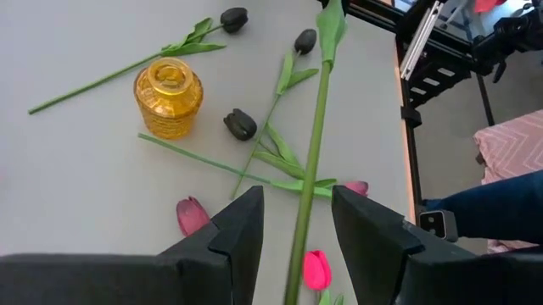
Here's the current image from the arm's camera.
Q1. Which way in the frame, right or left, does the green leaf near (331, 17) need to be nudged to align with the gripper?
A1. left

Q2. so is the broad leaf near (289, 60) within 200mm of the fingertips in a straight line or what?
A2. nope

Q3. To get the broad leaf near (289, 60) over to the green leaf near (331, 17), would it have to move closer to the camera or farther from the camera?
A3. closer

